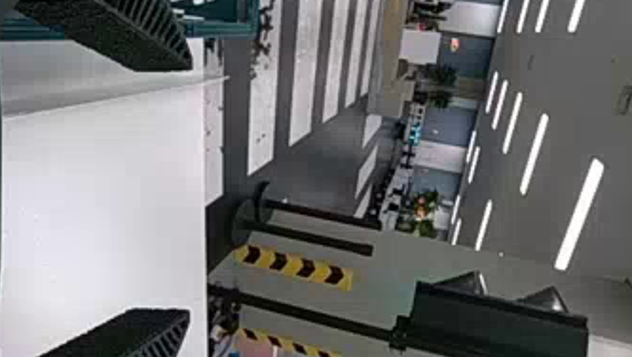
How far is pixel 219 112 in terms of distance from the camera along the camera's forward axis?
7.313ft

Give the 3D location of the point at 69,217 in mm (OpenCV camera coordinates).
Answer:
(-262, 42, 454)

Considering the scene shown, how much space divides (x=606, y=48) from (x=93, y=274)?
5.157m

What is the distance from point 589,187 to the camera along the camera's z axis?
3.743m

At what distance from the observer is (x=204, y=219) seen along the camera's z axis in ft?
2.359

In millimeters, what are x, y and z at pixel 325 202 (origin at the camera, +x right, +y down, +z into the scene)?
(125, 293, 5065)

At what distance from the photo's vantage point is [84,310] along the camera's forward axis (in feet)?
1.627

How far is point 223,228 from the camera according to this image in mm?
2549

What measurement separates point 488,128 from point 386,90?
545.3 centimetres

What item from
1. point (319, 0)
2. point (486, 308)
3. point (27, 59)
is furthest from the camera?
point (319, 0)

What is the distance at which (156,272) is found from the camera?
2.025 ft

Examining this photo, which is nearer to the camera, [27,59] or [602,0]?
[27,59]

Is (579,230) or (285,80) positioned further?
(579,230)

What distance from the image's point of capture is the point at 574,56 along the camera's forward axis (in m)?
5.127

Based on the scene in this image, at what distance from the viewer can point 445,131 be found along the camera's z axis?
1469.9 centimetres

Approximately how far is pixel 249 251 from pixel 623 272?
275.3cm

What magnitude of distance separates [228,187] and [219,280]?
61.1 centimetres

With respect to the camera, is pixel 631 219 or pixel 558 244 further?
pixel 558 244

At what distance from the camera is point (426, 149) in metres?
15.079

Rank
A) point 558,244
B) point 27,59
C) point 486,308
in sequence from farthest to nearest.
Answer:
1. point 558,244
2. point 486,308
3. point 27,59

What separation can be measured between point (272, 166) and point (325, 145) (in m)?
1.505

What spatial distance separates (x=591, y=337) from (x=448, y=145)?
1317.7 cm

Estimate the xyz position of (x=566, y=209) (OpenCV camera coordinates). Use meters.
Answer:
(2.734, 0.340, 4.279)
